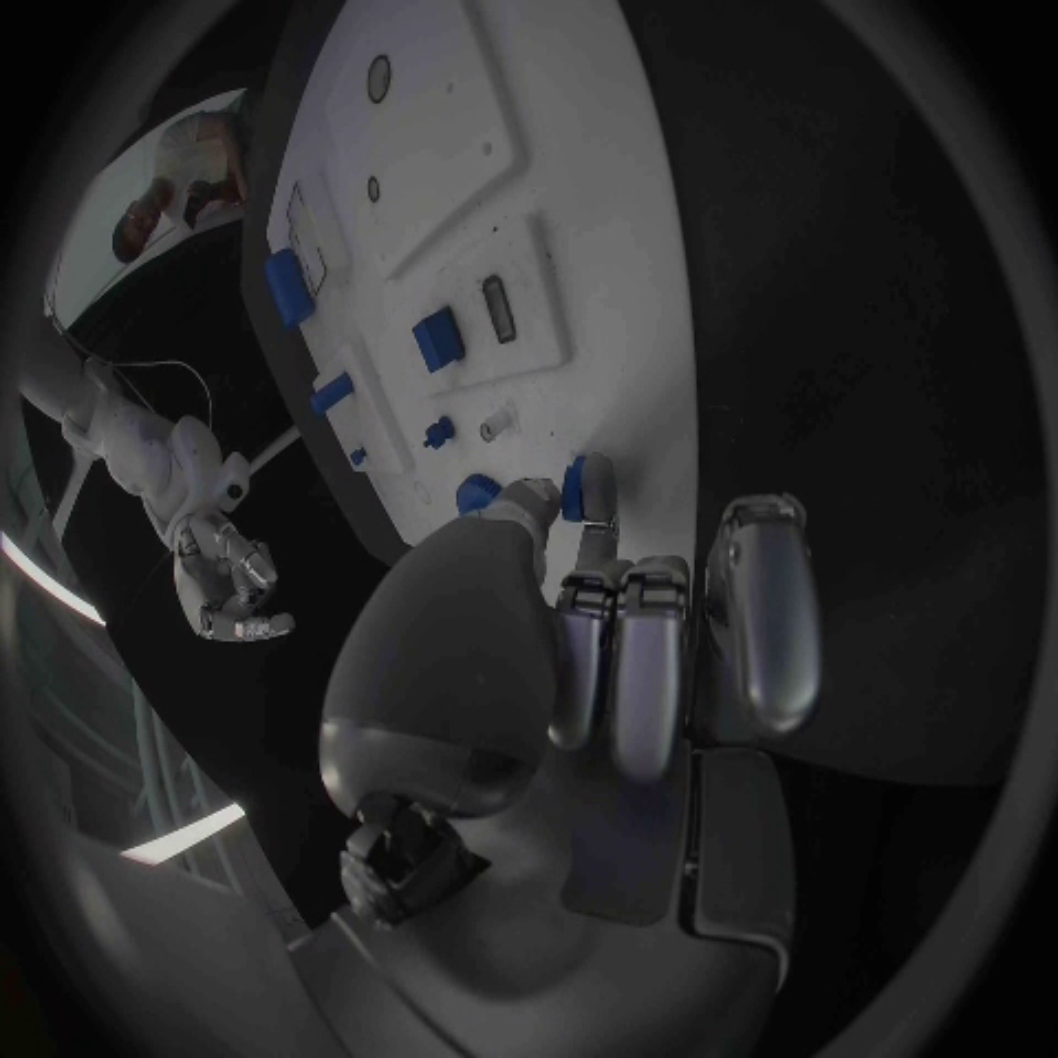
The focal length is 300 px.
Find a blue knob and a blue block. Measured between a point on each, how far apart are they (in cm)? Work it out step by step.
Blue knob: at (441, 430), depth ≈ 19.8 cm
Blue block: at (439, 340), depth ≈ 13.3 cm
Difference across the image ≈ 2.6 cm
Depth difference = 19.8 - 13.3 = 6.5 cm
Total distance = √(difference across the image² + depth difference²) = √(2.6² + 6.5²) = 7.0 cm
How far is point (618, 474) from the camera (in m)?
0.14
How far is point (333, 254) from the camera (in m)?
0.15
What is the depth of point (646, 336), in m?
0.10
